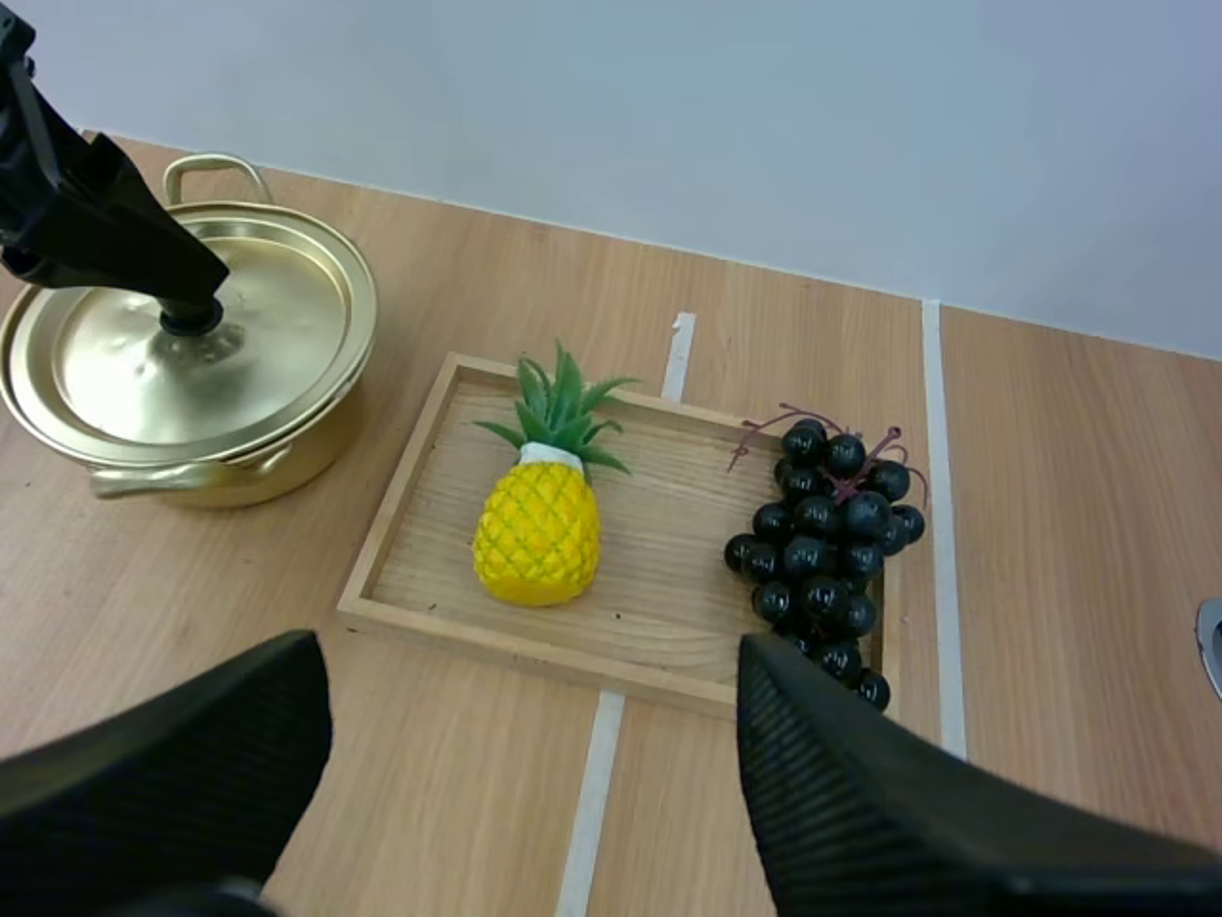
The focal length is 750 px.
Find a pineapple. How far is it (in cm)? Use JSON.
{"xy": [537, 535], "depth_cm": 32.3}
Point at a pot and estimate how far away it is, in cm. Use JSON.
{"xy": [239, 411], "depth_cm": 33.5}
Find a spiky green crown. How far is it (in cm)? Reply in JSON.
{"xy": [558, 405], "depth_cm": 36.9}
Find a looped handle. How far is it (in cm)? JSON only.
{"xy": [205, 161], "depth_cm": 39.8}
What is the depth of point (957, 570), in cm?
40.6
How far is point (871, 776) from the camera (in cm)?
7.1
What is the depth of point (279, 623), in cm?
35.9
